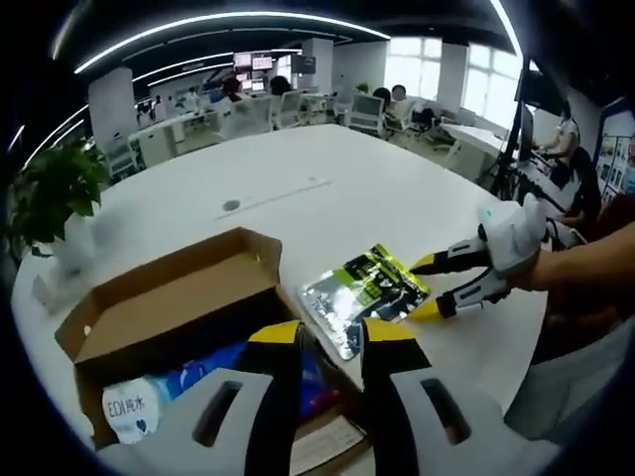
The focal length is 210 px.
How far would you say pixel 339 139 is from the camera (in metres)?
0.815

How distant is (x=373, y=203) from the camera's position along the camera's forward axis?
1.448 feet

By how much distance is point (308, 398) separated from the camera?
13.8 cm

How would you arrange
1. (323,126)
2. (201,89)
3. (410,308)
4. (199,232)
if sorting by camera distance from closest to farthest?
(410,308)
(199,232)
(323,126)
(201,89)

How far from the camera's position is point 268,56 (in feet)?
7.669

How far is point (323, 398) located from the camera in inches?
5.59

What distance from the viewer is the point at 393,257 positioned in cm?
32.2

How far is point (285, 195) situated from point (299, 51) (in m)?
6.791

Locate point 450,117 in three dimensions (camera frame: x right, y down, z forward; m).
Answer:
(2.691, -2.442, 3.483)

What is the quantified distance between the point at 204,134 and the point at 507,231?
17.049 feet

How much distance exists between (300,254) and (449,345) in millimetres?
256

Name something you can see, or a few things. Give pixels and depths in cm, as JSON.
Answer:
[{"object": "open shoe box", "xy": [169, 317], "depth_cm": 14.3}]

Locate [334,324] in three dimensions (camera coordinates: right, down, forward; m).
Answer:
(0.010, 0.113, 0.235)

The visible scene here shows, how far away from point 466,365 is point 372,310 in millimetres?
153

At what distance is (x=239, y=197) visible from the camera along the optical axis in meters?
0.447

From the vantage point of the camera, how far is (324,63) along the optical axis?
190.19 inches

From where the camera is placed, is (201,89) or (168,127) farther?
(201,89)

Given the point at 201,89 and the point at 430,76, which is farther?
the point at 201,89
